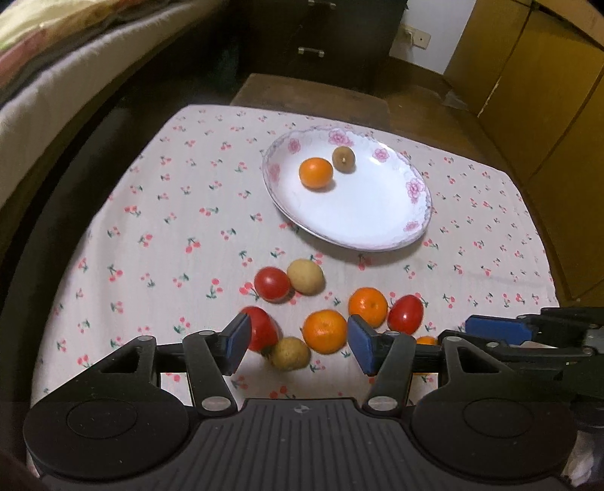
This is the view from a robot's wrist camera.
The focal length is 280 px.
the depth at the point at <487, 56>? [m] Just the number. 0.78
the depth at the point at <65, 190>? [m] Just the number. 0.20
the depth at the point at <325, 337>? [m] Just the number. 0.20
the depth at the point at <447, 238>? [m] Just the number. 0.31
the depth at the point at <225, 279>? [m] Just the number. 0.23
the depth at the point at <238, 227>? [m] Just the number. 0.26
